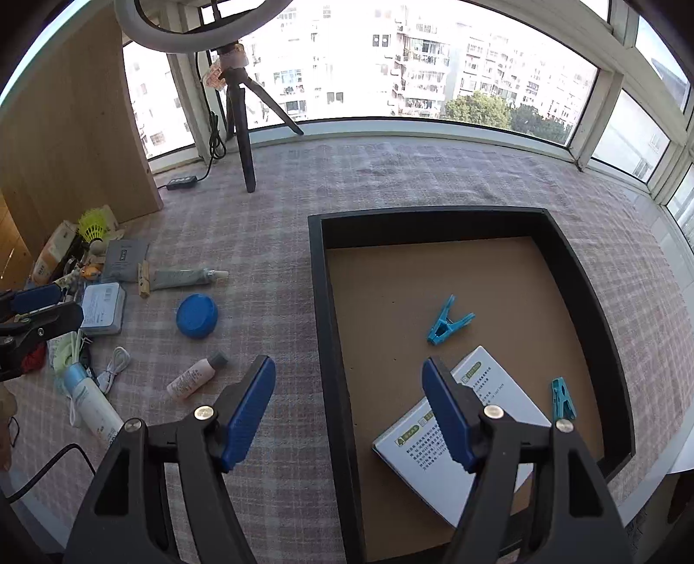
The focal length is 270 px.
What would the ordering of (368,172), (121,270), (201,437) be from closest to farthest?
(201,437), (121,270), (368,172)

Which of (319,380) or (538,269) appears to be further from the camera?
(538,269)

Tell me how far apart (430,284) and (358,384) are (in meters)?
0.13

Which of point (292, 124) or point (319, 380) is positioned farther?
point (292, 124)

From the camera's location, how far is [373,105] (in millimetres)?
415

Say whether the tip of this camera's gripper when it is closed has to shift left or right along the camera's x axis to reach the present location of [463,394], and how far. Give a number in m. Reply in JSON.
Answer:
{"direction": "right", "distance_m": 0.040}

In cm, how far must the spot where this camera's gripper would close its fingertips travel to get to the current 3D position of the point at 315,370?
11.2

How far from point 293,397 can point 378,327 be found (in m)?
0.10

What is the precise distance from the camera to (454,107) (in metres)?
0.41

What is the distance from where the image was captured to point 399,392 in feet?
0.72

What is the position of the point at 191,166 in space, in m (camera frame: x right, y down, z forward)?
(-0.302, -0.235, 0.411)

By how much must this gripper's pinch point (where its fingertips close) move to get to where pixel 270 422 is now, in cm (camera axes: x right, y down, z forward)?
(-6.8, 8.0, 7.7)

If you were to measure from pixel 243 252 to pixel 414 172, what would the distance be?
27.7 centimetres

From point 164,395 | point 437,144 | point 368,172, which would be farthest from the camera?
point 437,144

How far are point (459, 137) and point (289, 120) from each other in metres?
0.33

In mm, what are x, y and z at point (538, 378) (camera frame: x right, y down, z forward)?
(199, 93, 216)

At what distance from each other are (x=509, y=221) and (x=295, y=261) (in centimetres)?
27.0

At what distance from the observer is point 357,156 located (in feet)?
1.31

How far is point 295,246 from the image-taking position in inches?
11.96

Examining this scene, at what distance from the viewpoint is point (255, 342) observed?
9.58 inches

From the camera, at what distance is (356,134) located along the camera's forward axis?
430 mm

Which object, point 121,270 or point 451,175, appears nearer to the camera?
point 121,270

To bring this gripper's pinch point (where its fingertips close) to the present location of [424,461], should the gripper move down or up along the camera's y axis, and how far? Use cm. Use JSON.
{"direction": "down", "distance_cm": 8.7}

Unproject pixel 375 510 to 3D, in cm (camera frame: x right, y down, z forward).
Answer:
(2.3, 18.4, 16.4)

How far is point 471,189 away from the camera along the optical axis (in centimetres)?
36.2

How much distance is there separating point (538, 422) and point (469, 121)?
55.2 centimetres

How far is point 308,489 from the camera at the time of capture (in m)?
0.18
